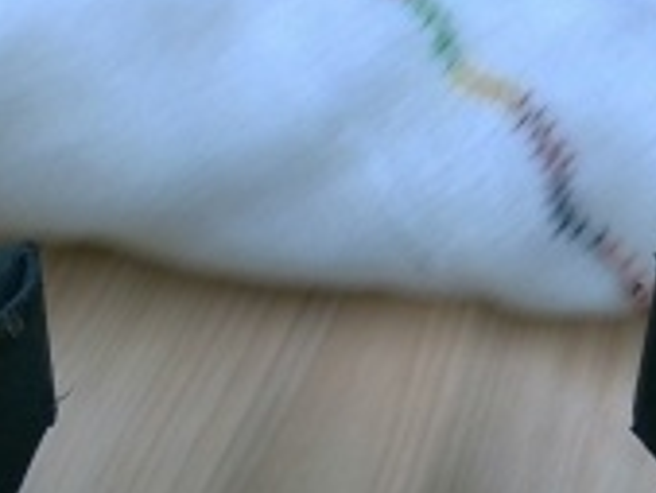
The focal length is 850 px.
how far is the spot at (x=234, y=440) from the cloth @ (x=246, y=98) in real life
Measure in inches. Roughly is fine. Digits only.
2
what depth is the cloth @ (x=246, y=98) at
Measure in inches. Roughly is fine. Digits only.
5
From where this photo was taken, how far away is the spot at (x=149, y=29)? Measure in inches. Roughly is fine. Digits only.
5
For this image, determine the depth of the spot at (x=549, y=320). Measure in inches. Roughly is fine. Digits only.
6
